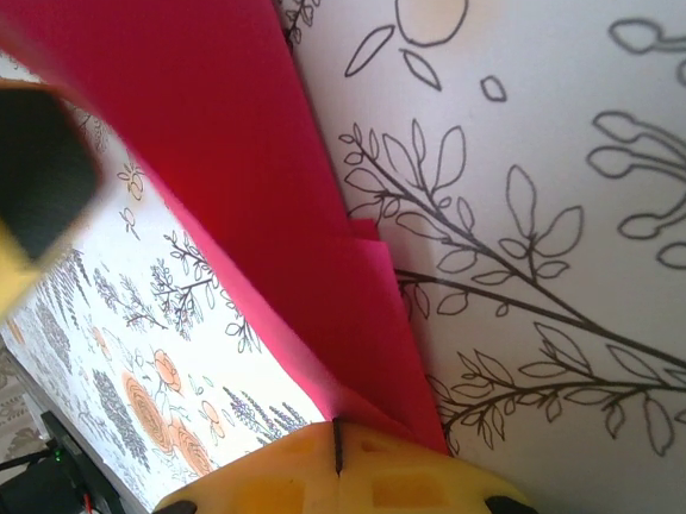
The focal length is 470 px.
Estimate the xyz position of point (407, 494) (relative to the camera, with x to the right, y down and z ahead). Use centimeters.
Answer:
(1.0, 3.6, 7.0)

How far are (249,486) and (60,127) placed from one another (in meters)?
0.058

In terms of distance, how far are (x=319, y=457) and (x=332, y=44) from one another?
0.201ft

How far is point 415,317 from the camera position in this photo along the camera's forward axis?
6.9 centimetres

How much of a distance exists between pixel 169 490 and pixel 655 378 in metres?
0.239

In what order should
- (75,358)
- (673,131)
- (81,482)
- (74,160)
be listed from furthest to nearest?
(81,482) → (75,358) → (74,160) → (673,131)

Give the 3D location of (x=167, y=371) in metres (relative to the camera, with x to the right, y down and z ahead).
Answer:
(-0.061, 0.040, 0.159)

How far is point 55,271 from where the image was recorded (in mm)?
225

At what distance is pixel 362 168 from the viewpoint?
65 millimetres

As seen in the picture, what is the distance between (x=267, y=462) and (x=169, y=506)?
0.65 inches

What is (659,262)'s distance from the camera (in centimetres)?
4.4

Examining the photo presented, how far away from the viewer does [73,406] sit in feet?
1.186

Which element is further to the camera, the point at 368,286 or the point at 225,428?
the point at 225,428

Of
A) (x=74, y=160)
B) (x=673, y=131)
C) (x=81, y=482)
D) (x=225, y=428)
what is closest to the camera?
(x=673, y=131)

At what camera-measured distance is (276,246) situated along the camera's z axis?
7.1 centimetres

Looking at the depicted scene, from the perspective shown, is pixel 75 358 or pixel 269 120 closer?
pixel 269 120

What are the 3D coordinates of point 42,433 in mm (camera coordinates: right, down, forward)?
(-423, 249, 634)

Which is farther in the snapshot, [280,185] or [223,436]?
[223,436]

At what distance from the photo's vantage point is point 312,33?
63 mm

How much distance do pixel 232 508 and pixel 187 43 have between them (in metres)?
0.064

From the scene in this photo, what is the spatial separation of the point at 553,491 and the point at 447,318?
0.027 m

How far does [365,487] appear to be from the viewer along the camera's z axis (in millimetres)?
65

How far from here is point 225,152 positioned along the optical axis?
0.067 m
